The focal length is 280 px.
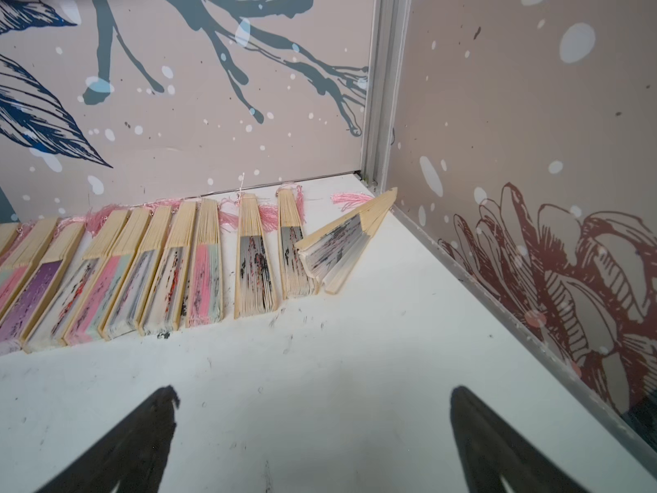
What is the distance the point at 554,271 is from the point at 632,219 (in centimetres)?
7.1

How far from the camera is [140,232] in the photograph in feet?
1.082

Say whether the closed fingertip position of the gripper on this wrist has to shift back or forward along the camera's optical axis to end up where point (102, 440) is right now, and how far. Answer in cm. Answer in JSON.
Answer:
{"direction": "back", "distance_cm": 2.8}

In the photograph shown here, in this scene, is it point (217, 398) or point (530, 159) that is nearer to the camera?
point (217, 398)

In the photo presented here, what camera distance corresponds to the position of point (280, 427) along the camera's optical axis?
0.606ft

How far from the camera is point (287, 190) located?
1.386 ft

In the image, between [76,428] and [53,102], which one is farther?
[53,102]

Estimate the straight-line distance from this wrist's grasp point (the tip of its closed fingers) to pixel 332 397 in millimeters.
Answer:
119

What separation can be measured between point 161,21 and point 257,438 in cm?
44.5

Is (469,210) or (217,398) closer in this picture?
(217,398)

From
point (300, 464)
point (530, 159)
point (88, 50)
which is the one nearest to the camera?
point (300, 464)

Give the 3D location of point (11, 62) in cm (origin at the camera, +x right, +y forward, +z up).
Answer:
(-37.9, 30.4, 20.5)

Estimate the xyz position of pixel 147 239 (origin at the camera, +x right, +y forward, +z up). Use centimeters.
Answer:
(-21.8, 31.8, 0.8)

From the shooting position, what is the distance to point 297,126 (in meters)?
0.460

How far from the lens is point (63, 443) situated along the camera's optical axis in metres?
0.168

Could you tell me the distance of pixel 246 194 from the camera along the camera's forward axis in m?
0.394

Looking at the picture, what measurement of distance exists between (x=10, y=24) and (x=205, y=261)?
1.114ft

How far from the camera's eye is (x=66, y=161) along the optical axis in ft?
1.208

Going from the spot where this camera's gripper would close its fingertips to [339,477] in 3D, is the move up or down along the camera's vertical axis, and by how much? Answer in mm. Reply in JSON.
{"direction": "down", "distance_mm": 79}

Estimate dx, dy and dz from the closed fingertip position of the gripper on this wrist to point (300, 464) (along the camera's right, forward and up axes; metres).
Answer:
(-0.012, 0.075, -0.075)

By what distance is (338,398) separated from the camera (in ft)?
0.661

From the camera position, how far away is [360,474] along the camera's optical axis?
16.9 cm

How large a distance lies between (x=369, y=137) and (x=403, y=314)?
333 mm

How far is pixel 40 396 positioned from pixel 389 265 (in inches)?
12.41

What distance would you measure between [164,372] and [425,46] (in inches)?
17.25

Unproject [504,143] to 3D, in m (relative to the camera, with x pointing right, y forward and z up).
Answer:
(0.171, 0.281, 0.094)

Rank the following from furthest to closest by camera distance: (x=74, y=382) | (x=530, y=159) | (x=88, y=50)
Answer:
(x=88, y=50)
(x=530, y=159)
(x=74, y=382)
